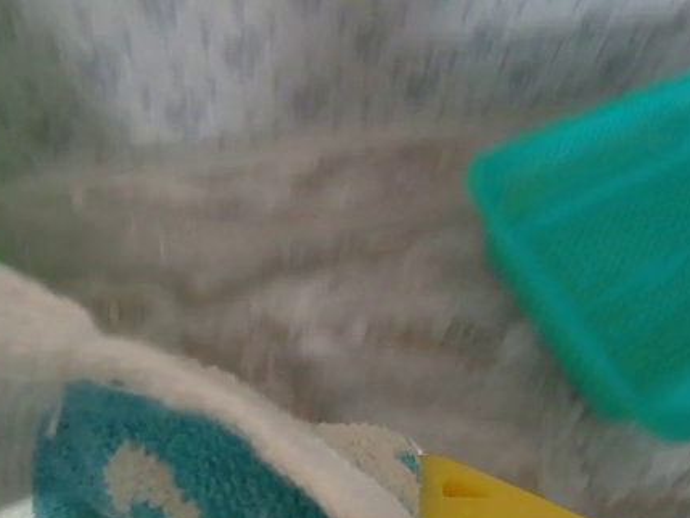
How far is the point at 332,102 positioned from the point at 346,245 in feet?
0.498

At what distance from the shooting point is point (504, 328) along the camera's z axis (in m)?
0.542

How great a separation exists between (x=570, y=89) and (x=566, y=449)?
1.342ft

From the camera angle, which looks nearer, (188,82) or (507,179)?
(507,179)

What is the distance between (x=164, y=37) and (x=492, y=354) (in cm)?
37.6

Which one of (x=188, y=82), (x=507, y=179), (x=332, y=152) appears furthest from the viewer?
(x=332, y=152)

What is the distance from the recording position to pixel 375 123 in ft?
2.171

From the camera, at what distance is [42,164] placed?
607mm

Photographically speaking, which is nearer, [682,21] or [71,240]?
[71,240]

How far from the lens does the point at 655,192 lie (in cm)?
62.2

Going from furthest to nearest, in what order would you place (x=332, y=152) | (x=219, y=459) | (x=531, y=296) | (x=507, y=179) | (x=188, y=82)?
(x=332, y=152) → (x=188, y=82) → (x=507, y=179) → (x=531, y=296) → (x=219, y=459)

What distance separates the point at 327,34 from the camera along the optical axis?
556mm

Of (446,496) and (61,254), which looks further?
(61,254)

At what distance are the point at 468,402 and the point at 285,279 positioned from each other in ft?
0.619

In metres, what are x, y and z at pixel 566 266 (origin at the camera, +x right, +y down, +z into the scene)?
(0.207, 0.007, 0.572)

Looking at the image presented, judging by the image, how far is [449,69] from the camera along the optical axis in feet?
2.047

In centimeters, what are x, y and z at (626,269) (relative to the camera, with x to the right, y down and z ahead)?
(26.5, 1.0, 57.3)

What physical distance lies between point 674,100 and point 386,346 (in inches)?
14.07

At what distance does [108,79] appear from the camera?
54.5 cm

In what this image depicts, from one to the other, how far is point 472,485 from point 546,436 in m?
0.456

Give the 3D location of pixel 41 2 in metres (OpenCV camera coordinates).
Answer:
(-0.219, -0.186, 0.473)

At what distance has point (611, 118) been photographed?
54.2 cm

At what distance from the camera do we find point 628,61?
26.67 inches
